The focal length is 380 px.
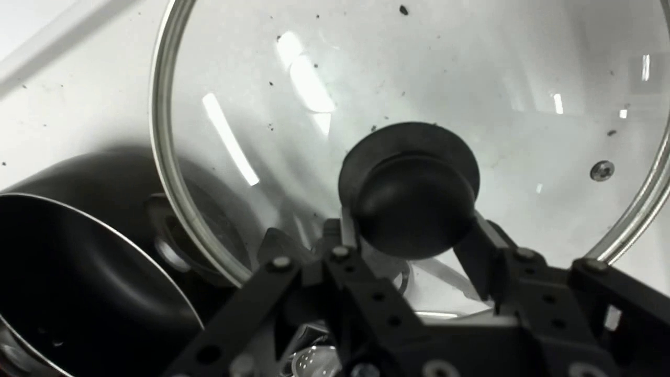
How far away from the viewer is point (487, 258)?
0.138 meters

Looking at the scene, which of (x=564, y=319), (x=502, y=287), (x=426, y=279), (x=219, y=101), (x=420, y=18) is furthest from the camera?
(x=426, y=279)

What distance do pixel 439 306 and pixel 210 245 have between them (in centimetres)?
24.1

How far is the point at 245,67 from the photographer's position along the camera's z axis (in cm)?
30.6

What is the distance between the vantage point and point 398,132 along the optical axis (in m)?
0.159

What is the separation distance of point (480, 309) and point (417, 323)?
0.308 meters

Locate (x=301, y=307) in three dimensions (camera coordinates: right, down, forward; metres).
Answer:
(-0.010, 0.035, 0.115)

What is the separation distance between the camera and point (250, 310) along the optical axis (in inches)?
3.84

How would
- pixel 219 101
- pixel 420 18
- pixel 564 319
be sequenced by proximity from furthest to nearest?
pixel 219 101, pixel 420 18, pixel 564 319

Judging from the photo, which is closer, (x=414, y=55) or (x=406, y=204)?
(x=406, y=204)

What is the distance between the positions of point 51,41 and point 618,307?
424 mm

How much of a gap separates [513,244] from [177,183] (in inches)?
6.71

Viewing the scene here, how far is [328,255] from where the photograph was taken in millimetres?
126

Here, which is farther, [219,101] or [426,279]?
[426,279]

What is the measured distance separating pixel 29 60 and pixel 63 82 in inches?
1.19

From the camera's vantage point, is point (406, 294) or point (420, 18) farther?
point (406, 294)

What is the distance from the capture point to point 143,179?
332mm

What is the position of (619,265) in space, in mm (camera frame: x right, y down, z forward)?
(225, 60, 306)

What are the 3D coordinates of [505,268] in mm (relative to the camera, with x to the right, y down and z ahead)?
(54, 25, 122)

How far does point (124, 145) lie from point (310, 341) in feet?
0.865

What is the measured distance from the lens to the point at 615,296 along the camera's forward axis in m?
0.107

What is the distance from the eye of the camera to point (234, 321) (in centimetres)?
9.4

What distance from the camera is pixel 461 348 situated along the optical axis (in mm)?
88
